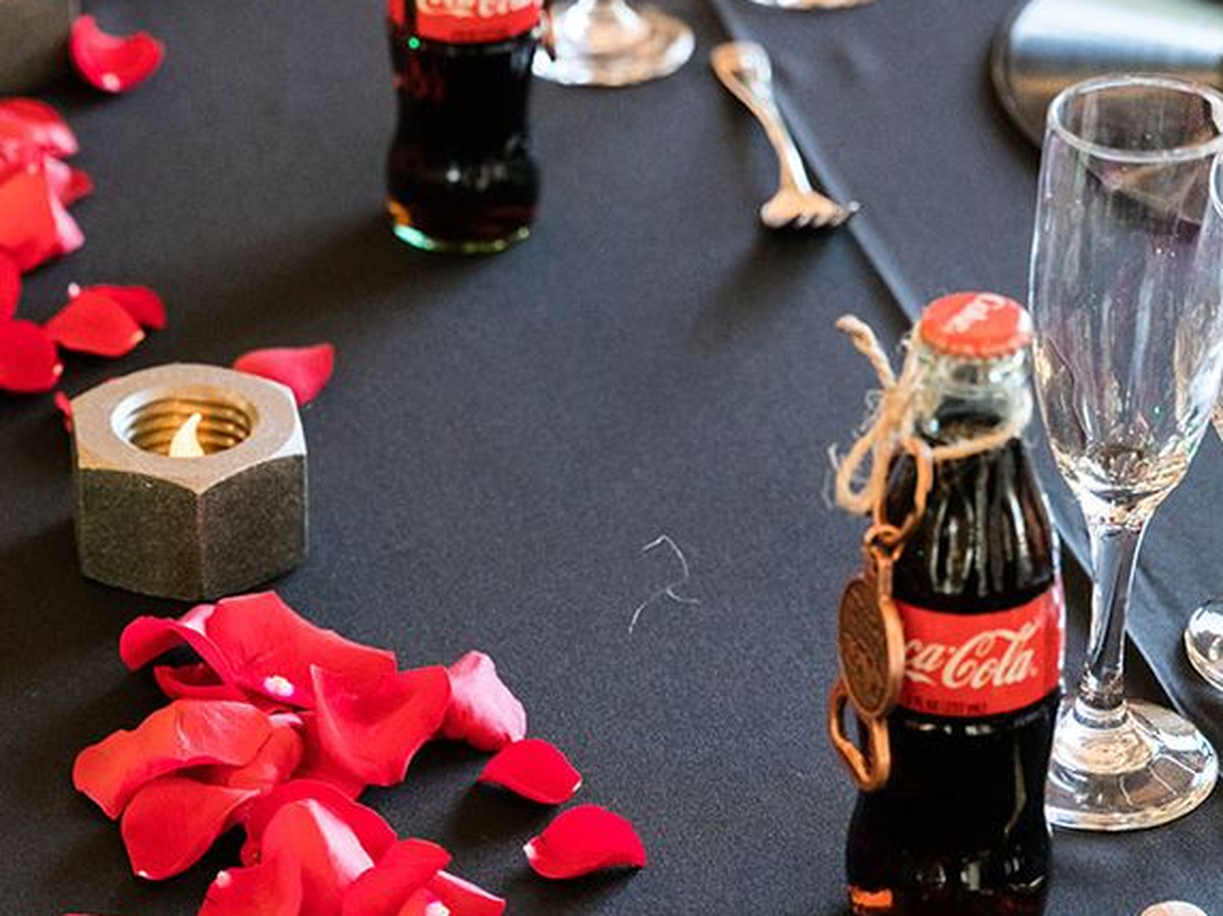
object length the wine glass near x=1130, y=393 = 0.7 ft
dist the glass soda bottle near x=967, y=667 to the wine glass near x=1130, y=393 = 0.4 ft
